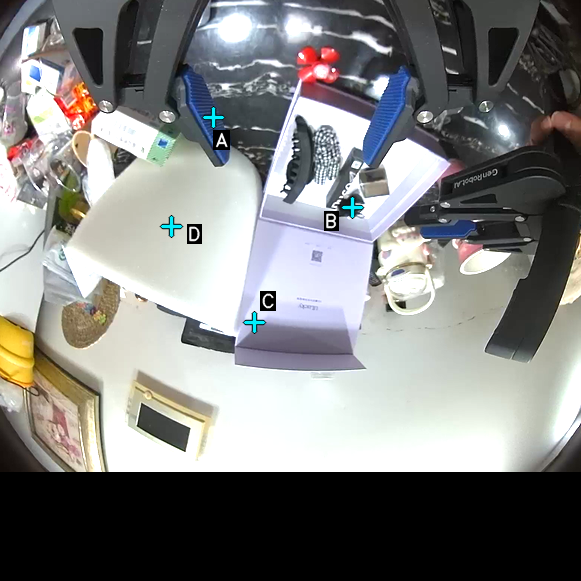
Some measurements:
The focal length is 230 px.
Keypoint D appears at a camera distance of 0.232 metres.
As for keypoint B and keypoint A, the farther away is keypoint B.
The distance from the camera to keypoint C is 0.362 metres.
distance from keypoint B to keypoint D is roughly 0.287 metres
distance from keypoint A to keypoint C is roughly 0.337 metres
